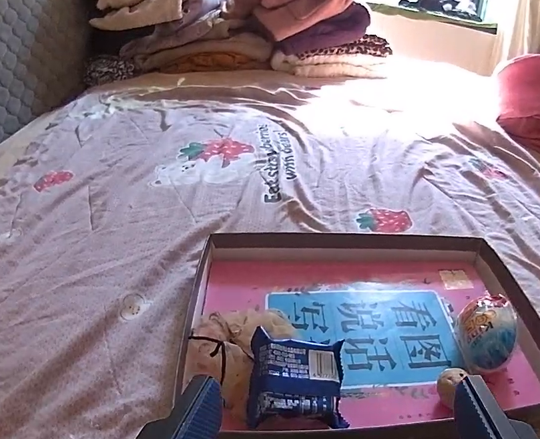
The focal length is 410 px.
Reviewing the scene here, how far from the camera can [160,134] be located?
0.708 metres

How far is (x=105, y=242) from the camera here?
17.59 inches

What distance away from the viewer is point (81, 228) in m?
0.468

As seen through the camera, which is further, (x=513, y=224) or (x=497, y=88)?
(x=497, y=88)

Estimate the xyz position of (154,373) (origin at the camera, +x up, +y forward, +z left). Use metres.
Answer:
(-0.117, 0.302, 0.095)

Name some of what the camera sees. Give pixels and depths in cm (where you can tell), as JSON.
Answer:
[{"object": "beige mesh pouch", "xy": [232, 343]}, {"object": "wrapped toy egg", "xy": [487, 335], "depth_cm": 27.0}, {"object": "walnut", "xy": [449, 383]}, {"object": "shallow tray", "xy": [342, 240], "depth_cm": 42.3}, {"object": "blue snack packet", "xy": [296, 377], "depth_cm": 25.3}]

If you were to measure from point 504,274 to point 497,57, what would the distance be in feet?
9.440

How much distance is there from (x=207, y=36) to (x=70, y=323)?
110.6 cm

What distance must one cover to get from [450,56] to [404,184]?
8.579 feet

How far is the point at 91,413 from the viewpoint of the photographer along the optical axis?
26.7cm

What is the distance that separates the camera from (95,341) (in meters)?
0.319

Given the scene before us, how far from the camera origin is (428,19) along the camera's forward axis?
254.0cm

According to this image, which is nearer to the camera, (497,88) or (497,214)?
(497,214)

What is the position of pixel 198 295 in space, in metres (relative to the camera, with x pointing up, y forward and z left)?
(-0.066, 0.358, 0.064)

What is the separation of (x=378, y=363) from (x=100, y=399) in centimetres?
22.3

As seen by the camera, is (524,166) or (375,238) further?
(524,166)

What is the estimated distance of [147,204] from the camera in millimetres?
512

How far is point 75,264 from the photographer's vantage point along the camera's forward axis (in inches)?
16.17
